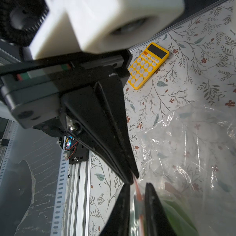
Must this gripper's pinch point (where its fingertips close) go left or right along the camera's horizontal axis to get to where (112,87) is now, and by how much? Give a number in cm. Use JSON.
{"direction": "left", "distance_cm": 2.0}

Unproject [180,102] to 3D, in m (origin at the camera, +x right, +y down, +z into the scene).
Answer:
(0.157, -0.038, 0.308)

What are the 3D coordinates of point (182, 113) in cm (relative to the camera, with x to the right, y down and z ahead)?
(15.5, -1.0, 29.6)

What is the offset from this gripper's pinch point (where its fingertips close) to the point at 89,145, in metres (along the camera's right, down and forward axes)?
(-0.040, -0.027, 0.026)

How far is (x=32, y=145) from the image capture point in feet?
1.980

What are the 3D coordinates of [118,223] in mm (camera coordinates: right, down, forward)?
(1, 46, 63)

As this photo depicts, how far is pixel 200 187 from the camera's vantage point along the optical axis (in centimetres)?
23.1

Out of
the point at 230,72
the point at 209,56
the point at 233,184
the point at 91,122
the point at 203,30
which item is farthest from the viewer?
the point at 203,30

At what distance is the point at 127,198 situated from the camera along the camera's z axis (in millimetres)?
79

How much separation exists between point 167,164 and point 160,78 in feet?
0.723

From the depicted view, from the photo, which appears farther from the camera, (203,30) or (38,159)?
(38,159)

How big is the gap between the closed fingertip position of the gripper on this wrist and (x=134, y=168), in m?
0.015

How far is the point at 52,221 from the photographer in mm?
405

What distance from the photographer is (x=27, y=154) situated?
59.7 centimetres

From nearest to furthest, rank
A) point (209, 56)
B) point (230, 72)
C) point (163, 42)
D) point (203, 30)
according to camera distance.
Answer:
point (230, 72) → point (209, 56) → point (203, 30) → point (163, 42)

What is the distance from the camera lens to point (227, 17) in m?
0.308

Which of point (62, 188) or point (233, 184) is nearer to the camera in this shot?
point (233, 184)

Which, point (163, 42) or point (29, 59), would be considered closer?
point (29, 59)

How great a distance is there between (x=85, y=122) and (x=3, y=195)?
691 millimetres

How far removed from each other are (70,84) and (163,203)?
0.174 metres

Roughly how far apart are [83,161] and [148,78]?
300mm

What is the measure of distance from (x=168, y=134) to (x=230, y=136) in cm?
12.3

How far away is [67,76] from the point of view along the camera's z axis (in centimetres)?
10.0

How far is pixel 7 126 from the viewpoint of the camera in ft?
2.632

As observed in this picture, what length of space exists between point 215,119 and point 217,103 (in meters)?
0.035

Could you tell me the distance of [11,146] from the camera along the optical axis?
69.9 centimetres

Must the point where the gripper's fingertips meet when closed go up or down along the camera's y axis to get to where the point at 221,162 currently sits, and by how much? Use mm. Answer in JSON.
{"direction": "down", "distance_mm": 30}
